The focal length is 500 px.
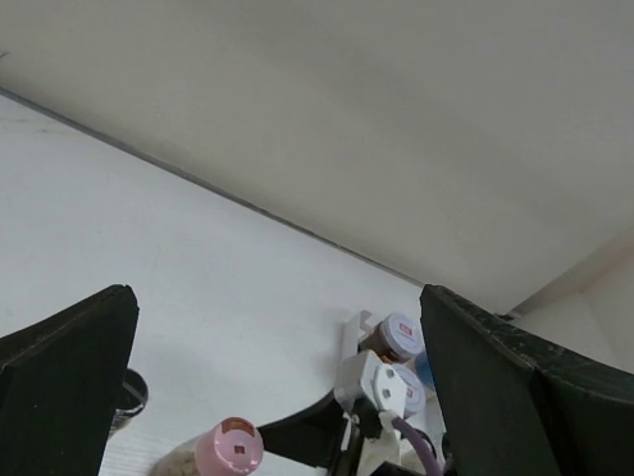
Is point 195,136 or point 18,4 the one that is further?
point 195,136

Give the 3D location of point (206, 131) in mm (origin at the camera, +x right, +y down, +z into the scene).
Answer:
(-155, -151, 701)

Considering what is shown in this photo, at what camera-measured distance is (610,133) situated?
2.533 ft

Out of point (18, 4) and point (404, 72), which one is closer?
point (18, 4)

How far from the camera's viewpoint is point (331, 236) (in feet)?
2.873

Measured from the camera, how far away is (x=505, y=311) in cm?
108.9

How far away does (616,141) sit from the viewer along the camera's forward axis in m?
0.784

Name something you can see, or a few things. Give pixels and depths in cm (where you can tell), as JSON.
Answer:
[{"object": "black-lidded jar", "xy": [130, 393]}, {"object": "lone pink-capped jar", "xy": [210, 467], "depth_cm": 38.6}]

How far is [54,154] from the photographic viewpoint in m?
0.606

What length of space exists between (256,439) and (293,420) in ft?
0.113

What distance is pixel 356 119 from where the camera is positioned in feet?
2.338

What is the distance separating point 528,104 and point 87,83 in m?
0.603

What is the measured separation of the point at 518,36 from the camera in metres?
0.646

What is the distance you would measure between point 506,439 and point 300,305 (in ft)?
2.060

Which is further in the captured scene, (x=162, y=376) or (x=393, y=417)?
(x=162, y=376)

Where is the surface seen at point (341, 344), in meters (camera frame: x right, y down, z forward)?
(0.034, 0.151, 0.710)

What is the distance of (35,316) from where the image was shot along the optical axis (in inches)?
18.42

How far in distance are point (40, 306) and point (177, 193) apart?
267mm
